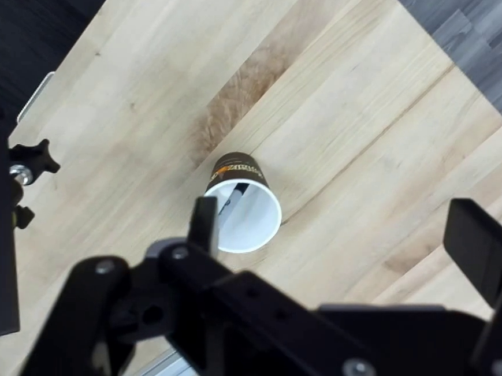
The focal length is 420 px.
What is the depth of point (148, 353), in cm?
66.5
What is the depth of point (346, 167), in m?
0.547
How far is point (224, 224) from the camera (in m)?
0.465
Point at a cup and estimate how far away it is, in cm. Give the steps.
Pixel: (249, 210)
Edge pixels: (230, 153), (255, 249)
Span in pixels = sqrt((255 - 230)^2 + (249 - 153)^2) = 99 px
Physical span: about 11.9 cm
Depth = focal length * physical span / span in pixels = 420 * 11.9 / 99 = 50.5 cm
